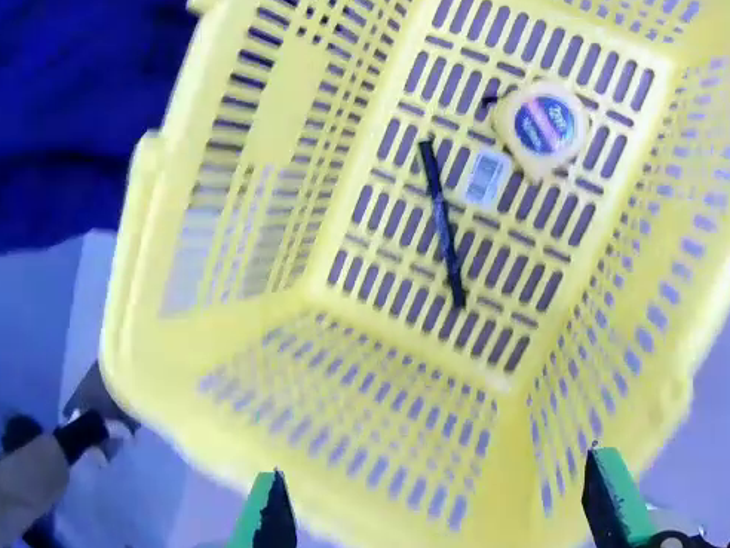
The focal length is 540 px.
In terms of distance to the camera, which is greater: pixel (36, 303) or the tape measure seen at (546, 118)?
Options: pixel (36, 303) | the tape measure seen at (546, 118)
pixel (36, 303)

